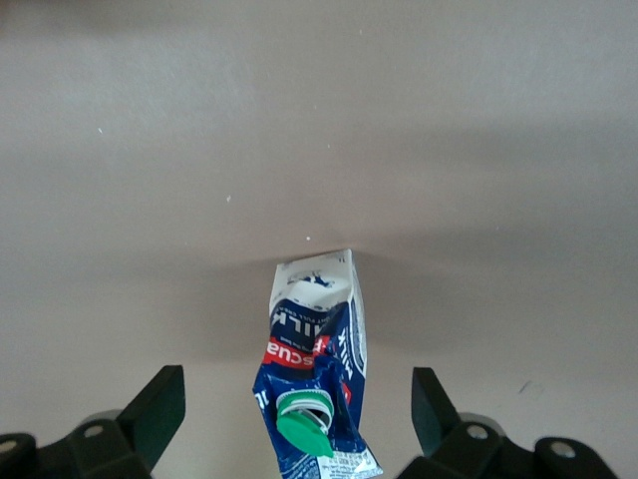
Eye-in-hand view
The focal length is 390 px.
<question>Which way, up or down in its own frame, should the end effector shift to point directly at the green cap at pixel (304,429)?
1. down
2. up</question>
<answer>1</answer>
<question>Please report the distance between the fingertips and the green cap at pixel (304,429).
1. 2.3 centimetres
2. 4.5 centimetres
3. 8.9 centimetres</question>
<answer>2</answer>
